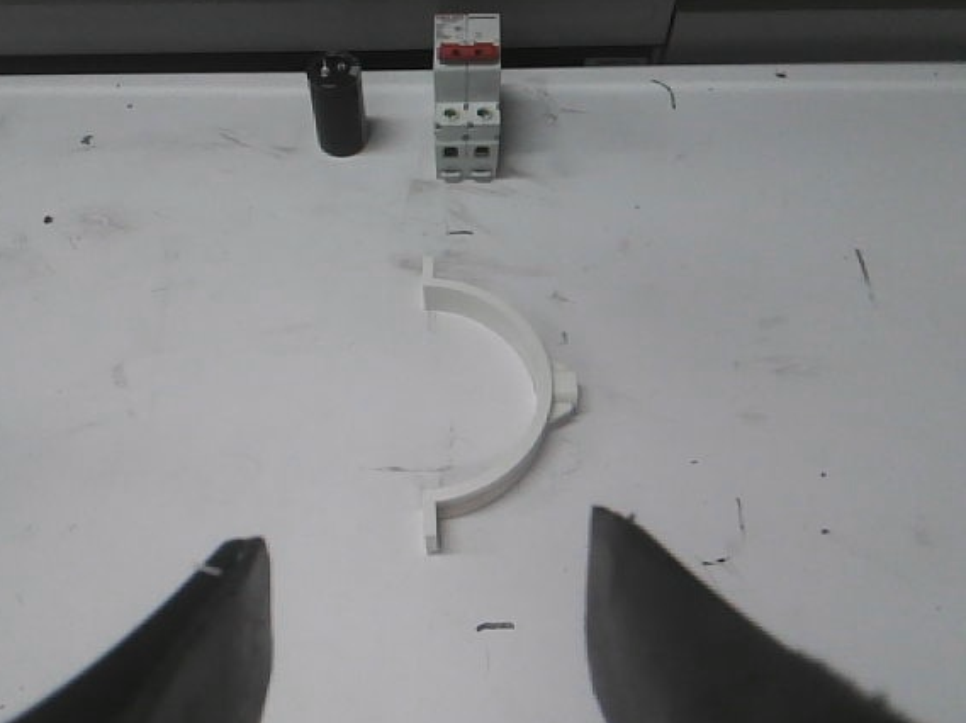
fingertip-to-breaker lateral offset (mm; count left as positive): -20
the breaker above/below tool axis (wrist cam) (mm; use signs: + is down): -77
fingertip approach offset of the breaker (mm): 377
